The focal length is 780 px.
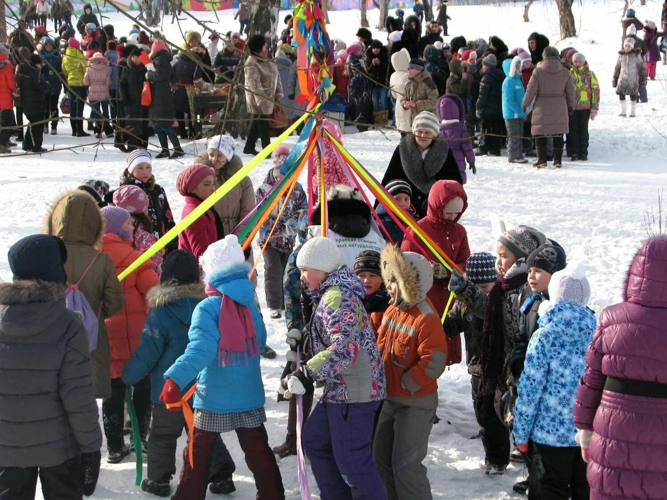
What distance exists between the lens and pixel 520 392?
377 cm

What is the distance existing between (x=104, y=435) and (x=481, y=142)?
928 cm

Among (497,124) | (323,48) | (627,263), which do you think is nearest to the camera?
(323,48)

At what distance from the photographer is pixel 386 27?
28328 mm

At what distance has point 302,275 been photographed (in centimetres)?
402

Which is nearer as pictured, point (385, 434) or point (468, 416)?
point (385, 434)

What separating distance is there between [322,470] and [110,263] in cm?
173

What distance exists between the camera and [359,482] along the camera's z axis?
3.77 metres

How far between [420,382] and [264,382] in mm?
2068

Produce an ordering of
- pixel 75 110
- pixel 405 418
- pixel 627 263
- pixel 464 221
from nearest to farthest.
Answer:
pixel 405 418, pixel 627 263, pixel 464 221, pixel 75 110

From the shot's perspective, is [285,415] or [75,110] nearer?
[285,415]

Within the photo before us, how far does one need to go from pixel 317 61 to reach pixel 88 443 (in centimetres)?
275

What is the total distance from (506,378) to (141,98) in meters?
9.65

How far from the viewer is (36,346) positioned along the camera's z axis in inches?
143

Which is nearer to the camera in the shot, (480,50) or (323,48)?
(323,48)

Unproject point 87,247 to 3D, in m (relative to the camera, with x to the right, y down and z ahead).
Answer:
(-1.42, -0.01, 4.51)

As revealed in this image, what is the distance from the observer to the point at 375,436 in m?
4.18

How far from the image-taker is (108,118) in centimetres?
323

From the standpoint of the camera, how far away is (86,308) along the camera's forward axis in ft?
14.4

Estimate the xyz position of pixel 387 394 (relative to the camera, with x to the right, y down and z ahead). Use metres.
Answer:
(0.28, 0.75, 4.07)

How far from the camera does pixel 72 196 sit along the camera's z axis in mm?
4461

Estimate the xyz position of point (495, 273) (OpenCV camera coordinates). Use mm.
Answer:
(967, 138, 4672)

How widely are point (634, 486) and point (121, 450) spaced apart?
2939 mm
